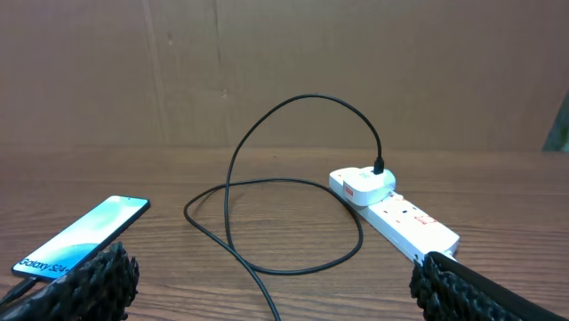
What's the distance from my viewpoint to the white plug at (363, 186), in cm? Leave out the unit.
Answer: 38.5
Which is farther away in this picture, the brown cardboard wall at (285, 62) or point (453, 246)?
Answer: brown cardboard wall at (285, 62)
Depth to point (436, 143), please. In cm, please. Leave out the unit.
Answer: 60.6
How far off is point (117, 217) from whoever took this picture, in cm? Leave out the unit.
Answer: 40.5
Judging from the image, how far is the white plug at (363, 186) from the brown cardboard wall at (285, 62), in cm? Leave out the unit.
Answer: 31.0
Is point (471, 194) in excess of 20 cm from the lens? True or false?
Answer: true
